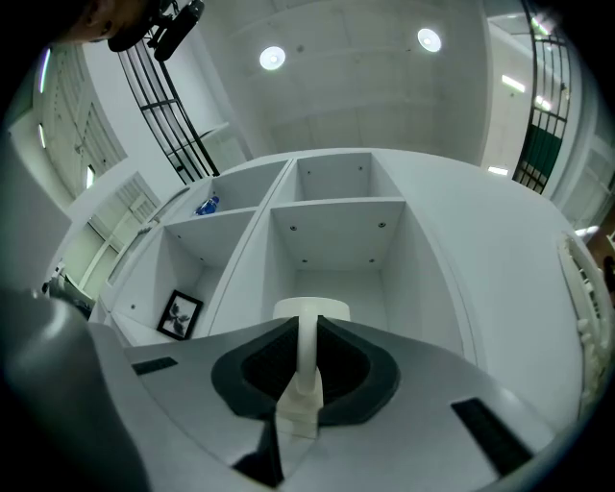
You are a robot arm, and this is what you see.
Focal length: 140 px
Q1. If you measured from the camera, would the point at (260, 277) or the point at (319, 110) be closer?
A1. the point at (260, 277)

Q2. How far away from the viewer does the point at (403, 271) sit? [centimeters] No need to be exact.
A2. 24 cm

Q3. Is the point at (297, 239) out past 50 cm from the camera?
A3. no

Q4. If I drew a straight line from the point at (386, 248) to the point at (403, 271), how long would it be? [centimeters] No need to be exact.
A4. 9 cm

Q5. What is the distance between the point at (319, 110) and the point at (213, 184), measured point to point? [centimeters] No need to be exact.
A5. 383 cm

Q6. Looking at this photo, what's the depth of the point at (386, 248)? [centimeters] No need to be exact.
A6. 32 cm

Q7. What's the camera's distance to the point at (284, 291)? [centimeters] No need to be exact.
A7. 34 cm

